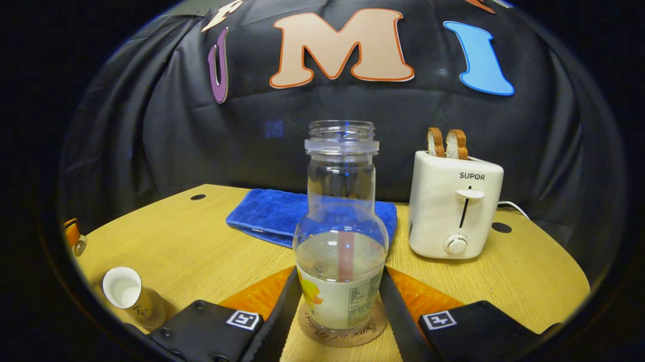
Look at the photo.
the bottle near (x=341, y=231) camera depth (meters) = 0.088
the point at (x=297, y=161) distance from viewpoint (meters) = 0.508
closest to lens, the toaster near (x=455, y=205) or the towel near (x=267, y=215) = toaster
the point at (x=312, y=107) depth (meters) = 0.438
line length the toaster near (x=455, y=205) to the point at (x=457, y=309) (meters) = 0.177
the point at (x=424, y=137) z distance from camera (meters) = 0.372
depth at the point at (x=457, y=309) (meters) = 0.050
